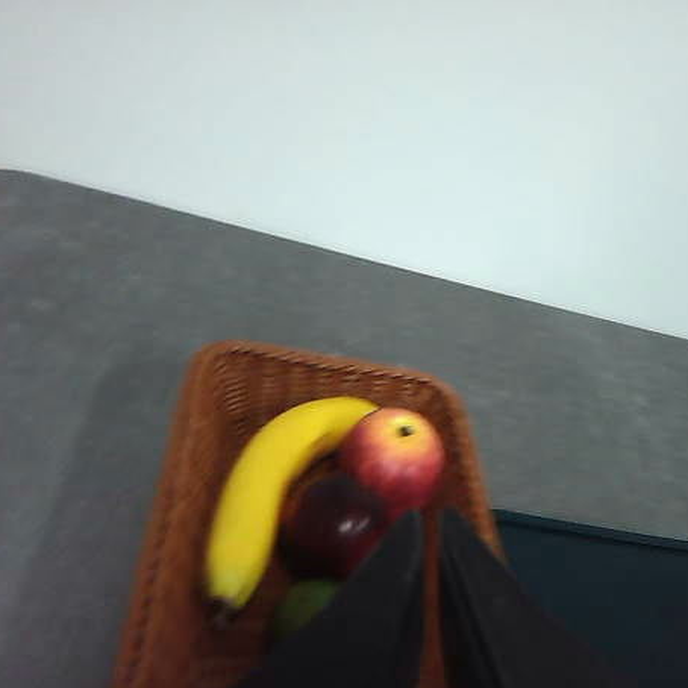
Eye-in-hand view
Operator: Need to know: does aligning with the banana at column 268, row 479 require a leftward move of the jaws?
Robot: Yes
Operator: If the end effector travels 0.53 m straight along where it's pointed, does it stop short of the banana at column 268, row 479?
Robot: No
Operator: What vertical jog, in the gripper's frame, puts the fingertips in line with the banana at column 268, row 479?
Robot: Down: 0.137 m
